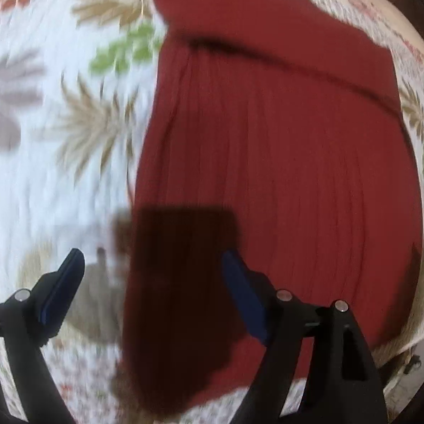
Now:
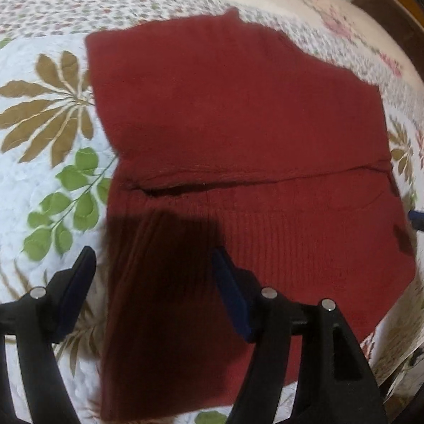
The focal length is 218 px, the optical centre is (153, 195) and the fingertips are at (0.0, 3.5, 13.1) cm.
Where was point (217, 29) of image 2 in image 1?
out of view
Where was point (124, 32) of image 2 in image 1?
out of view
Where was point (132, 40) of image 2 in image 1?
out of view
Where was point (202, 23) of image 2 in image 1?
out of view
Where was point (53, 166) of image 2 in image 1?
[121, 28]
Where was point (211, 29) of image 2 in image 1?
out of view
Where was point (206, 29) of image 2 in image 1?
out of view
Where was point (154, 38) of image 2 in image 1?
out of view
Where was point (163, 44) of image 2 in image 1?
out of view
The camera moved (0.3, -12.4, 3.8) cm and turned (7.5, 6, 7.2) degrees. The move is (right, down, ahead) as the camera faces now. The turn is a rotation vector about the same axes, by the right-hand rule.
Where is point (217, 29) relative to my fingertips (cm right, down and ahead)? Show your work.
Match in image 1: out of view, so can't triangulate
Depth by eye ≈ 20.1 cm
Right of the camera ≈ 7.8 cm
Down from the camera ≈ -20.3 cm
Offset = (right, down, depth) − fingertips = (7.8, -20.3, 20.1) − (0.0, 3.5, 13.1) = (7.8, -23.8, 7.0) cm
Between the fingers? no
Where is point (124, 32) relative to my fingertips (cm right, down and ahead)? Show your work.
Match in image 1: out of view, so can't triangulate
Depth by eye ≈ 18.8 cm
Right of the camera ≈ -3.2 cm
Down from the camera ≈ -17.8 cm
Offset = (right, down, depth) − fingertips = (-3.2, -17.8, 18.8) − (0.0, 3.5, 13.1) = (-3.2, -21.3, 5.7) cm
Between the fingers? no
